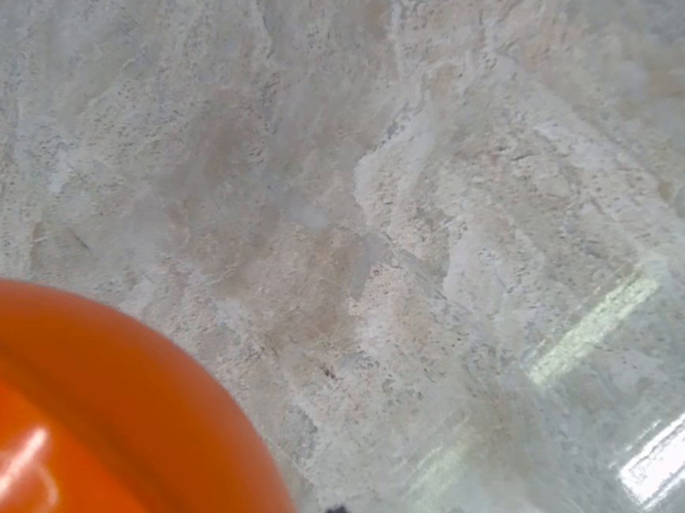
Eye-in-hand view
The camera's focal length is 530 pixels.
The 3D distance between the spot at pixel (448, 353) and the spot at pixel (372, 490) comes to 2.3 inches.
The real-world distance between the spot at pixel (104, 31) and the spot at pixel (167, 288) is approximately 4.2 inches.
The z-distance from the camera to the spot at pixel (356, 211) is 7.9 inches.
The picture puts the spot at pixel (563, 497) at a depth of 7.7 inches.
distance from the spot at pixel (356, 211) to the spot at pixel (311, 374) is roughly 2.5 inches
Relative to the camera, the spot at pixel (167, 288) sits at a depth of 8.6 inches.
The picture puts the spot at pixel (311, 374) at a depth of 8.2 inches.
